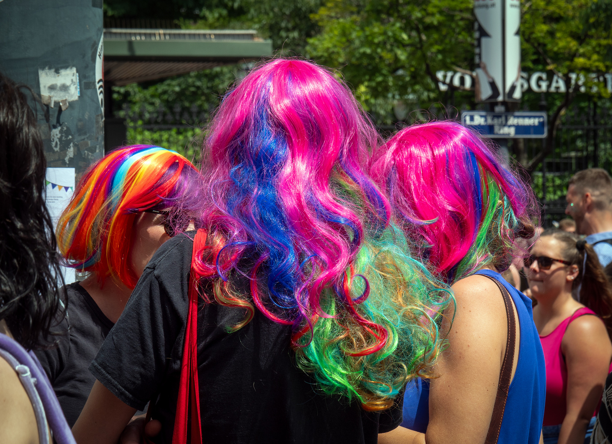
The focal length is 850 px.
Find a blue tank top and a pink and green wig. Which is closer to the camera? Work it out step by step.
Blue tank top: at (519, 389), depth: about 141.4 cm
Pink and green wig: at (314, 232), depth: about 126.4 cm
Comparison: 126.4 < 141.4
Answer: pink and green wig
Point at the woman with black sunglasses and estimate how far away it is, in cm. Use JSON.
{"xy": [113, 253], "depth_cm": 164.4}
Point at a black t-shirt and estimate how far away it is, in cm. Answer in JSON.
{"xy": [224, 368], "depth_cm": 125.3}
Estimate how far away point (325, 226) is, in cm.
126.7
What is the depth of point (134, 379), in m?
1.237
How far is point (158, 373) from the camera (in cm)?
124.7
